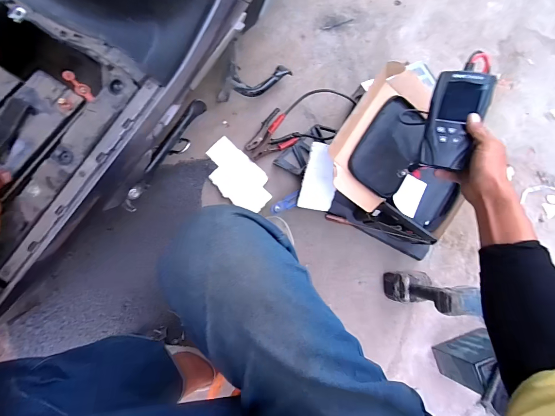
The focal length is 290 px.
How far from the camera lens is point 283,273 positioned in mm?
310

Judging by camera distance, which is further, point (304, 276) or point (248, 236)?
point (304, 276)

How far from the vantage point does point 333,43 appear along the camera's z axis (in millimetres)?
876

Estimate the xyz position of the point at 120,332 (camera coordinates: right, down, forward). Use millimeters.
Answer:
(-361, 286, 660)

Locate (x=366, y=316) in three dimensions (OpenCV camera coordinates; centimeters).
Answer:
(24.6, 30.0, 79.6)

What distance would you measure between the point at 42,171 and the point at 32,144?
42 mm

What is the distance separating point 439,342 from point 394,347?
0.448ft

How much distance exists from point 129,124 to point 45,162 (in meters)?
0.119

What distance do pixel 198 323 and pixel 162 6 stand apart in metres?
0.382

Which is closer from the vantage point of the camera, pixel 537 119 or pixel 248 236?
pixel 248 236

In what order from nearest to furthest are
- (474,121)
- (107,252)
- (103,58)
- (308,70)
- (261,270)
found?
(261,270)
(103,58)
(474,121)
(107,252)
(308,70)

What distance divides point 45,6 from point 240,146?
462 mm

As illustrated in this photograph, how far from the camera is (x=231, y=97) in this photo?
0.794m

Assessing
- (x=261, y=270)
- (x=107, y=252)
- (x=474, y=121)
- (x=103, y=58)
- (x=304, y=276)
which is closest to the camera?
(x=261, y=270)

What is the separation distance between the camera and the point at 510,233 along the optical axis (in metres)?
0.390

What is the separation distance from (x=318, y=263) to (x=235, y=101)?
502 mm

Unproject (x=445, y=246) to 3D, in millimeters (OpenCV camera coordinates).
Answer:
(501, 115, 854)

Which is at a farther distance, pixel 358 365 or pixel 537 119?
pixel 537 119

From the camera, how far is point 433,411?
78.3 centimetres

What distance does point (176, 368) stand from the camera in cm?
55.2

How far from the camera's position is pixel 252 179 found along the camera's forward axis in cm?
76.6

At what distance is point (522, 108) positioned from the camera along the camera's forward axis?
912 mm

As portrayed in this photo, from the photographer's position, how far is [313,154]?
708 mm
